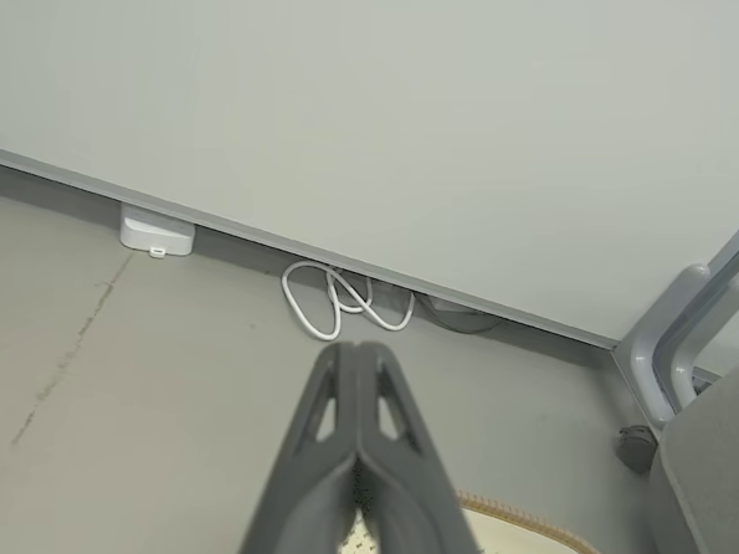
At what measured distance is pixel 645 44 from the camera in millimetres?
664

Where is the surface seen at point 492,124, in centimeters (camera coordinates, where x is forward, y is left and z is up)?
(72.0, -14.5, 17.8)

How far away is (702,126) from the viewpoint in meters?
0.718

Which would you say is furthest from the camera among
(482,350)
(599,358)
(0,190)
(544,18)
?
(599,358)

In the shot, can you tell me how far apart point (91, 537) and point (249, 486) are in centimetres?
15.1

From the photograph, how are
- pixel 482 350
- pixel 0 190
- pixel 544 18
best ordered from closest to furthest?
pixel 544 18, pixel 0 190, pixel 482 350

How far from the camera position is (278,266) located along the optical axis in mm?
888

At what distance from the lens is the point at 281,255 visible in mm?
909

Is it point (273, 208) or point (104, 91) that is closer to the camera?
point (104, 91)

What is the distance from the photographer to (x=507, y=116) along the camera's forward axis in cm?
71.3

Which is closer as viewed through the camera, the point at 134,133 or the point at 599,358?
the point at 134,133

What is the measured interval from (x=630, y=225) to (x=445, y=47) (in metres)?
0.346

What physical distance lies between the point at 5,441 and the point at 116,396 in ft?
0.360

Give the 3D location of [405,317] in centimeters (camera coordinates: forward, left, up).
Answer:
(90.2, -5.5, -6.1)

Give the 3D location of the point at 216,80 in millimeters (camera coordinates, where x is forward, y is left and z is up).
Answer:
(689, 170, 219)

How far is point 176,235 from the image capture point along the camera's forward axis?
2.678 feet

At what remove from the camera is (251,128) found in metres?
0.722

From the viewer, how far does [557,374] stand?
939 mm

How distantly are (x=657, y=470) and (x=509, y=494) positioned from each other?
0.173 m

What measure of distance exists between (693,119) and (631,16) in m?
0.153

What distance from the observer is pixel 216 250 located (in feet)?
2.832

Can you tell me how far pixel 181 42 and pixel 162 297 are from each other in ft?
0.974

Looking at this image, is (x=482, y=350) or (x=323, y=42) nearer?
(x=323, y=42)
